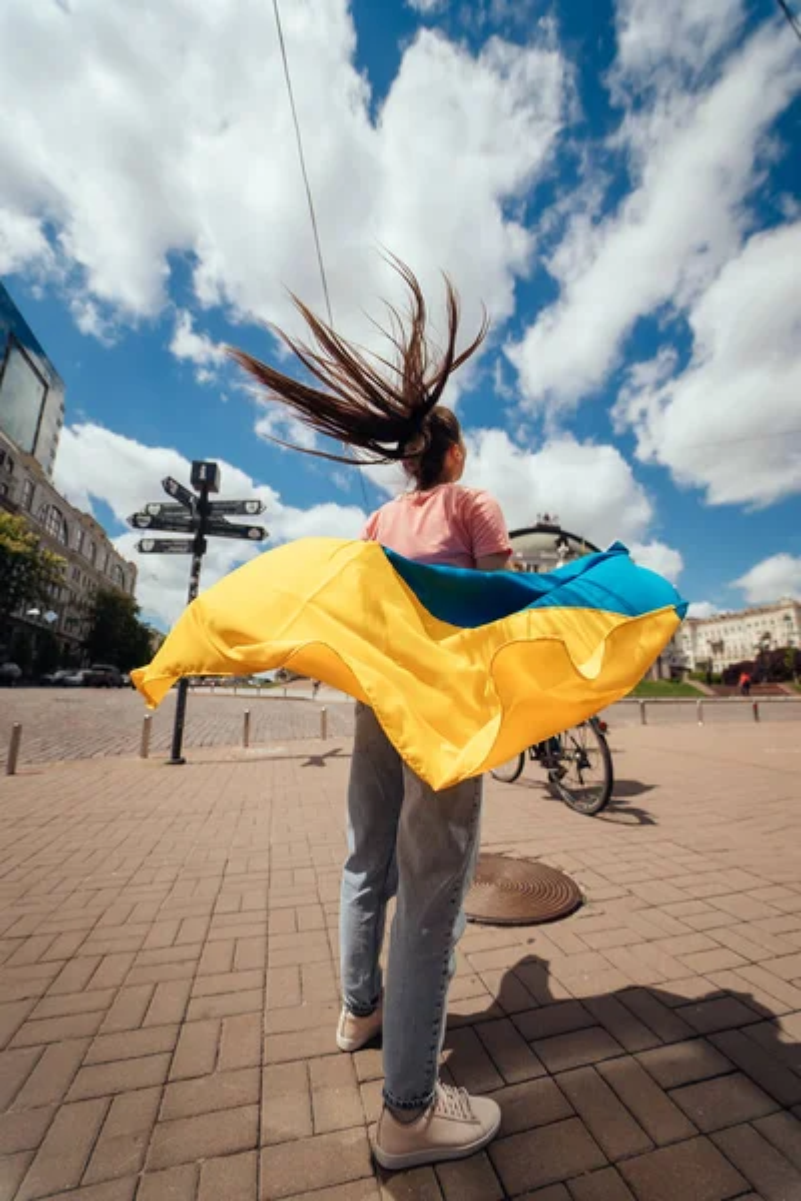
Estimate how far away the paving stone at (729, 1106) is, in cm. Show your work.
Edges: (669, 1094), (776, 1109)
Actual size ≈ 34.0 cm
Size in pixels = sqrt((776 - 669)^2 + (1109 - 1094)^2) = 108 px
Focal length ≈ 540 px
Depth = focal length * actual size / size in pixels = 540 * 34.0 / 108 = 170.0 cm
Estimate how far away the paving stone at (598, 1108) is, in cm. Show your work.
Edges: (572, 1071), (633, 1154)
Actual size ≈ 31.7 cm
Size in pixels = sqrt((633 - 572)^2 + (1154 - 1071)^2) = 103 px
Depth = focal length * actual size / size in pixels = 540 * 31.7 / 103 = 166.2 cm
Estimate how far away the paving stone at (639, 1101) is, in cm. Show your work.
Edges: (614, 1060), (679, 1139)
Actual size ≈ 32.2 cm
Size in pixels = sqrt((679 - 614)^2 + (1139 - 1060)^2) = 102 px
Depth = focal length * actual size / size in pixels = 540 * 32.2 / 102 = 170.5 cm
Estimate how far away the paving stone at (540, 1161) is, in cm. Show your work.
Edges: (498, 1171), (593, 1140)
Actual size ≈ 28.2 cm
Size in pixels = sqrt((593 - 498)^2 + (1171 - 1140)^2) = 100 px
Depth = focal length * actual size / size in pixels = 540 * 28.2 / 100 = 152.3 cm
